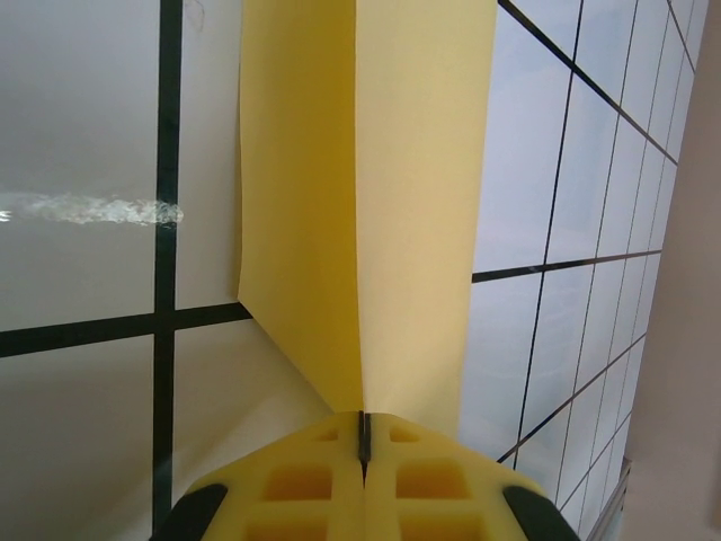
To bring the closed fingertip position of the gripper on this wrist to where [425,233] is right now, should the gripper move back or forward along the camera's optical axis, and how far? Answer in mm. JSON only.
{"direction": "forward", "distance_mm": 43}

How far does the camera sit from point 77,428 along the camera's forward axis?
75 millimetres

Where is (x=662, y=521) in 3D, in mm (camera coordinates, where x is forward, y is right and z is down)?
(609, 420, 342)

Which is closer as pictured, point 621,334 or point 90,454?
point 90,454

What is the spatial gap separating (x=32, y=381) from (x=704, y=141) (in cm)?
70.0

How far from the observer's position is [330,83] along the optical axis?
8.6 cm

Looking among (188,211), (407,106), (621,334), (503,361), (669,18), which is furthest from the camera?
(621,334)

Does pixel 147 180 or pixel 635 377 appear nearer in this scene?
pixel 147 180

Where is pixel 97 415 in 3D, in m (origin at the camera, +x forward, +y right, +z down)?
(0.077, -0.046, 0.025)

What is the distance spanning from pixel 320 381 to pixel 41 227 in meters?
0.058

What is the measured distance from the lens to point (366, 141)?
0.110 metres

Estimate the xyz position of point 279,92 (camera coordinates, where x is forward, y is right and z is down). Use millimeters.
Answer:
(86, -15, -35)

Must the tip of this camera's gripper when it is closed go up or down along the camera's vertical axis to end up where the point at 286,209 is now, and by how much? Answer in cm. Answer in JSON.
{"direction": "up", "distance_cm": 4.7}

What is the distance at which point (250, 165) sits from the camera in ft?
0.291

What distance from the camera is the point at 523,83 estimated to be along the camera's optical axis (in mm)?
180

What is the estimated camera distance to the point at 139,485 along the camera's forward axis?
0.085 m

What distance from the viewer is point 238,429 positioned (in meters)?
0.101

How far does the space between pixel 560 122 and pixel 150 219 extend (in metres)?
0.203

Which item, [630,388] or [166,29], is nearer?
[166,29]

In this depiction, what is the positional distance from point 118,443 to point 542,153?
0.653 feet

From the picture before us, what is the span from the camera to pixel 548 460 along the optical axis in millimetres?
299

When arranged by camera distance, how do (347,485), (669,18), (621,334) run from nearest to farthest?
(347,485)
(669,18)
(621,334)

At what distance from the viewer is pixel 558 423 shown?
0.988ft

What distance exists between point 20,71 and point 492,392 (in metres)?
0.201

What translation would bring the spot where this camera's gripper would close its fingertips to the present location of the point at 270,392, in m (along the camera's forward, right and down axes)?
(0.012, -0.022, -0.006)

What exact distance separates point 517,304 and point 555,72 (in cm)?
10.8

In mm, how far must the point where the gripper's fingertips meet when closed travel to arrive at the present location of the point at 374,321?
37
